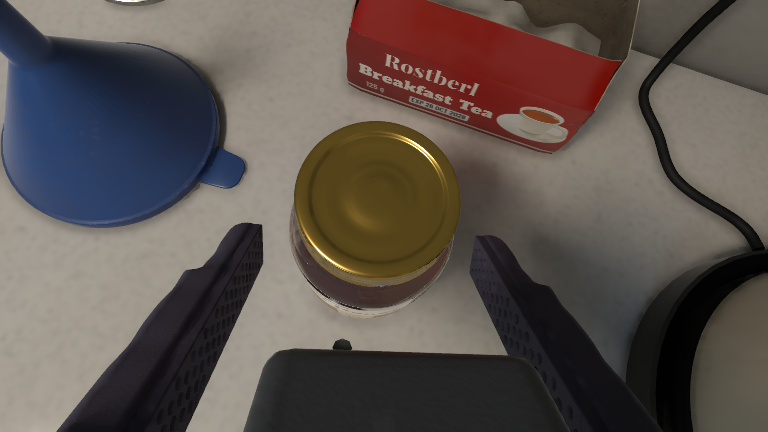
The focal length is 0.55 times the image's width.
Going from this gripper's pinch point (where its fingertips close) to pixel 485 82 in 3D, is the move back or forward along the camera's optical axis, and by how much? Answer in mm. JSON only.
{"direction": "forward", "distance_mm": 57}

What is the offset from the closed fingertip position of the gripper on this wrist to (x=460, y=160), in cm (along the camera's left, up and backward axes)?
(-5.2, 4.7, -9.5)

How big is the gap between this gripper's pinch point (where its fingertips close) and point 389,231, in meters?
0.03

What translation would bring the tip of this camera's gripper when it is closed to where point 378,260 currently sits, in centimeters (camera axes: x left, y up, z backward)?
(-0.4, -0.2, 2.7)

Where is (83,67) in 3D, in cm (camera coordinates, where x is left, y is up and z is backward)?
(13.4, 6.6, -19.2)

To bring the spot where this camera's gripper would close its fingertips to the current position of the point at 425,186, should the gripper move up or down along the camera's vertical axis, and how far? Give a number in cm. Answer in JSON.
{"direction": "up", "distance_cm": 2.3}

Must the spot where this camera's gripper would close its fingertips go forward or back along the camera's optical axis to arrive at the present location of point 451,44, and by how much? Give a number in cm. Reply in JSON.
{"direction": "forward", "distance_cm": 4.3}

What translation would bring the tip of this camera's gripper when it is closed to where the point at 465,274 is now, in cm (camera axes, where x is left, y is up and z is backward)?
(-5.2, -2.0, -7.5)

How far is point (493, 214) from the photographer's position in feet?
0.84

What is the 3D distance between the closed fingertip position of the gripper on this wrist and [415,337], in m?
0.08

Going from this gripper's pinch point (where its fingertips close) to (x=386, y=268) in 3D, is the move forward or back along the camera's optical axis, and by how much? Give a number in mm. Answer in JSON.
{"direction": "back", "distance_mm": 29}

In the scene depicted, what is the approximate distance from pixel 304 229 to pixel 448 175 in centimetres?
5.3

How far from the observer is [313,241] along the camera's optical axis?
5.52 inches

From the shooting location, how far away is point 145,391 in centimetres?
8.2

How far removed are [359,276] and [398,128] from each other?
5.5 cm

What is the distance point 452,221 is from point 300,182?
0.174 ft

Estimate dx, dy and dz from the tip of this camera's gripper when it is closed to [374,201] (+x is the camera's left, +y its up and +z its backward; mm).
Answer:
(-2, 18, 22)

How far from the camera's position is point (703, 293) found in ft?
0.77

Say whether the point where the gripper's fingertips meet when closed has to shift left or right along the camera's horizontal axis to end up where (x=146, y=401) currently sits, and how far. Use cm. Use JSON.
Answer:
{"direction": "left", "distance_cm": 3.9}

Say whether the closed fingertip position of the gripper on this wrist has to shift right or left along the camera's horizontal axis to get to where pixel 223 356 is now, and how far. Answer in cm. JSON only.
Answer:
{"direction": "left", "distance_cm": 7.6}
